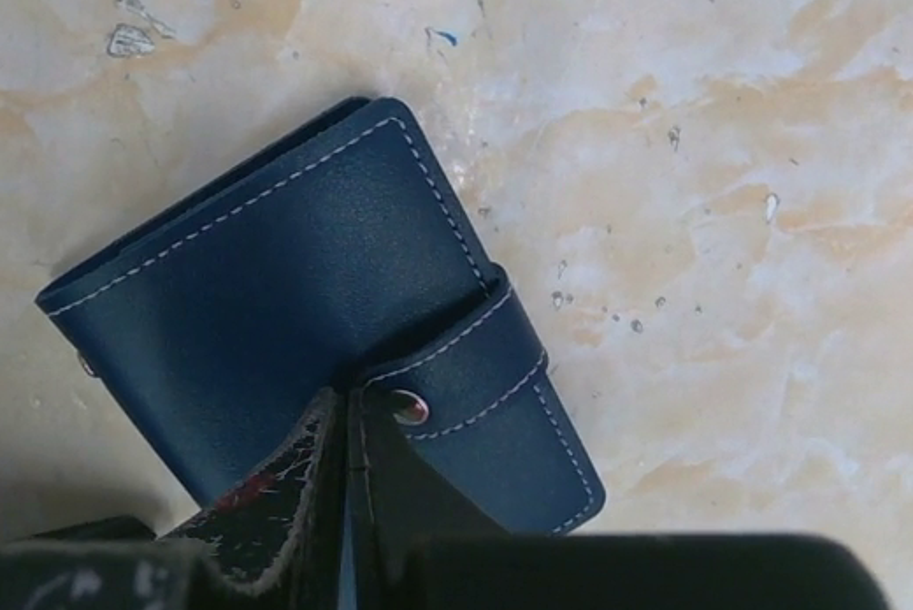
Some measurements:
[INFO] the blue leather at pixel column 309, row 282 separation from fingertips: 1.0in.
